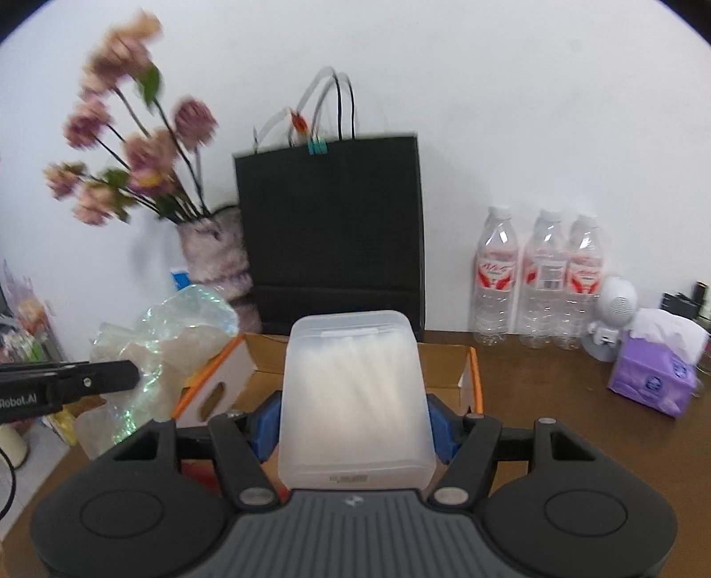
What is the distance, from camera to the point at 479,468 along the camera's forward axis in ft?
0.21

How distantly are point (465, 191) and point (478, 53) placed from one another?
219mm

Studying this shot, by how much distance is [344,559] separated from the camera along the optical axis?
41 millimetres

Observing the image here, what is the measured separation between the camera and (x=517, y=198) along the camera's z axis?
0.43 meters

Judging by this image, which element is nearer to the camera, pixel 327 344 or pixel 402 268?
pixel 327 344

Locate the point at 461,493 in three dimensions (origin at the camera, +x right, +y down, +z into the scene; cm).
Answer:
(2.1, 3.4, 5.7)

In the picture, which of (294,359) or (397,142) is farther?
(397,142)

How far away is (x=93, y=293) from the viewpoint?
85.2 centimetres

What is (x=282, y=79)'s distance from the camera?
41.4 cm

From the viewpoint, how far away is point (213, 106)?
1.504 feet

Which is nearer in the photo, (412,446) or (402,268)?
(412,446)

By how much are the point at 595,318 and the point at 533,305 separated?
0.12 meters

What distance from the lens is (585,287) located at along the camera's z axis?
41.0 centimetres

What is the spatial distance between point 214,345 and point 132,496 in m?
0.16

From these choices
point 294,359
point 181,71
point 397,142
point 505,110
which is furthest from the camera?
point 181,71

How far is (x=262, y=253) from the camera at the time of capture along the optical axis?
45.5cm

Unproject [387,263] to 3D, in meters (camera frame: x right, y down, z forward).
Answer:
(0.040, -0.072, 0.414)

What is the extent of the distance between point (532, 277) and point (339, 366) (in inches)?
16.55

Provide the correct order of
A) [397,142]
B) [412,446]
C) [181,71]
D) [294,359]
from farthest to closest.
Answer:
[181,71], [397,142], [294,359], [412,446]

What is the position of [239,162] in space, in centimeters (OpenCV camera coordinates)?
(-15.9, -21.6, 39.8)

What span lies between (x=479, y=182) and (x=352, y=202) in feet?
0.66

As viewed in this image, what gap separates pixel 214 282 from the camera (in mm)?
511

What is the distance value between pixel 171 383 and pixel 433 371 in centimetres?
32.7
